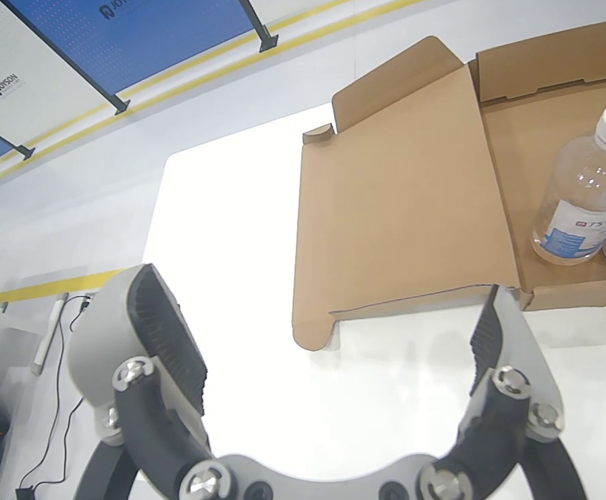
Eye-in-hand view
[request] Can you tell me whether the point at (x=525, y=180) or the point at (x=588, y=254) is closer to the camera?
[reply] The point at (x=588, y=254).
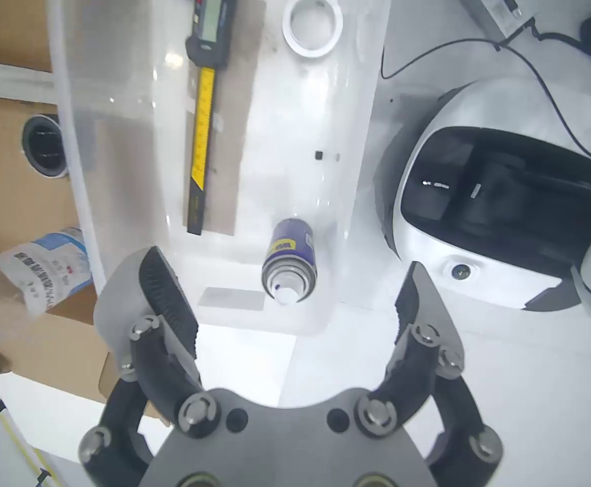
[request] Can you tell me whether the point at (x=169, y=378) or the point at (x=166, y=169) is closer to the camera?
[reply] The point at (x=169, y=378).
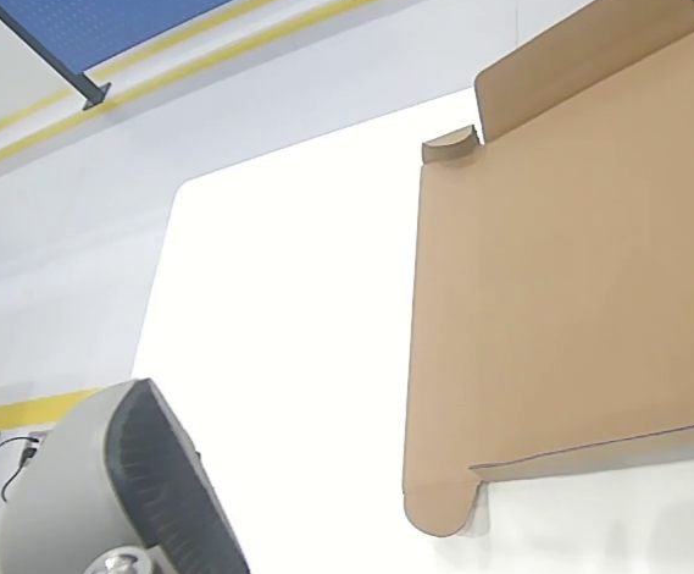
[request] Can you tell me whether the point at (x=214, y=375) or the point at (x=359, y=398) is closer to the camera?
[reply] The point at (x=359, y=398).
